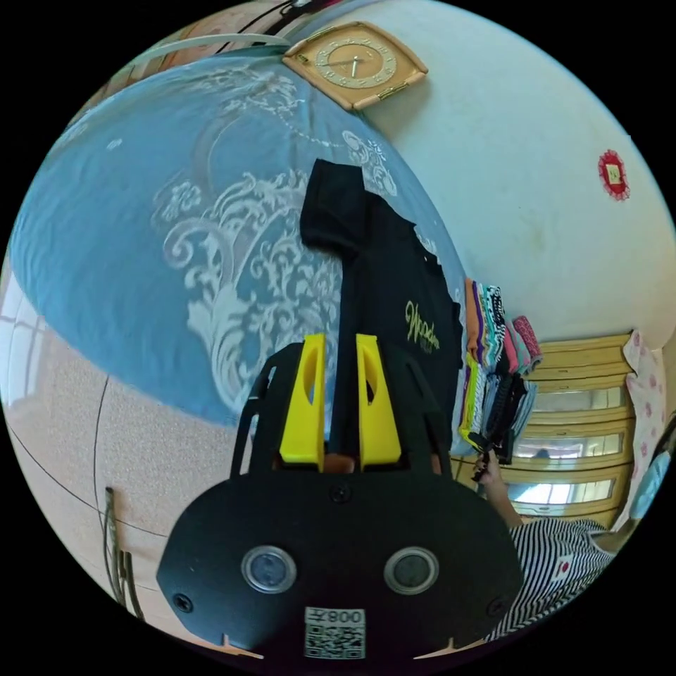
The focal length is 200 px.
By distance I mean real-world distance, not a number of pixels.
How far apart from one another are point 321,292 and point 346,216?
0.212 m

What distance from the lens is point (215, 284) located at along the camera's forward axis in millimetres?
242

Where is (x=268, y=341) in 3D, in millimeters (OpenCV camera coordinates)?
(-114, -1, 296)

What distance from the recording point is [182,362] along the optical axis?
207 mm

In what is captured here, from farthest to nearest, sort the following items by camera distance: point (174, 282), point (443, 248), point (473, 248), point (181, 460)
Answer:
point (473, 248) → point (443, 248) → point (181, 460) → point (174, 282)

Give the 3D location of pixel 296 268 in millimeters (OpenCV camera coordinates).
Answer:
(-82, -135, 343)

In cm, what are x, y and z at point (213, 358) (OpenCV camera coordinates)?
(-17.4, 2.1, 23.5)

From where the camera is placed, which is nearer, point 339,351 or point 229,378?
point 229,378

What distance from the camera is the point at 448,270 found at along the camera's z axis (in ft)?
3.317

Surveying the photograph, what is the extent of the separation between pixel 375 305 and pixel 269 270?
0.909 ft

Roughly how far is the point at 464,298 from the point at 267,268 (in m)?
1.403

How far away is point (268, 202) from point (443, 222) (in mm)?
1261

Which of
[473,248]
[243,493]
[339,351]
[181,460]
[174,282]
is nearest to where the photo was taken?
[243,493]

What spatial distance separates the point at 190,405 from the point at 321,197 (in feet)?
1.567

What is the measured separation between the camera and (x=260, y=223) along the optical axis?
0.292 m

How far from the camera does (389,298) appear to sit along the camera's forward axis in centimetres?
53.6

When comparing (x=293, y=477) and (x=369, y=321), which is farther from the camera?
(x=369, y=321)

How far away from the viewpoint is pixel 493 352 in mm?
1182

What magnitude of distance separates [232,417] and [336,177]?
1.866ft

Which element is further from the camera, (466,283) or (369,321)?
(466,283)

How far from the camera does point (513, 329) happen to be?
1.462 m

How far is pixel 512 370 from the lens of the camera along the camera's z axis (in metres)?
1.407

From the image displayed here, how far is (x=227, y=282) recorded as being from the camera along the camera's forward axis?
10.02 inches
